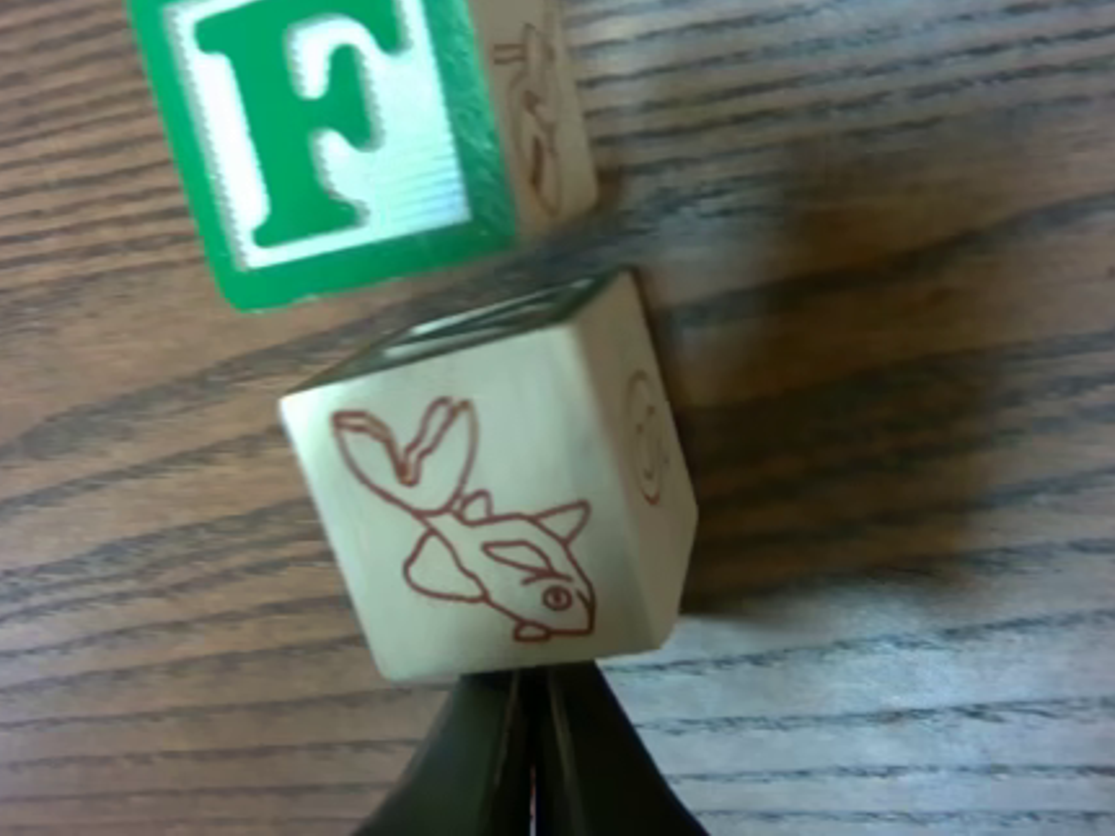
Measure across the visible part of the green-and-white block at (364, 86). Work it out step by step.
Real size ≈ 3.8 cm
Endpoints: (170, 135), (561, 37)
Apparent size = sqrt((561 - 170)^2 + (135 - 37)^2) = 403 px
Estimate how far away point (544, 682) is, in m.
0.079
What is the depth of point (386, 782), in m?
0.127
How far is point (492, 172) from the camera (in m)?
0.065
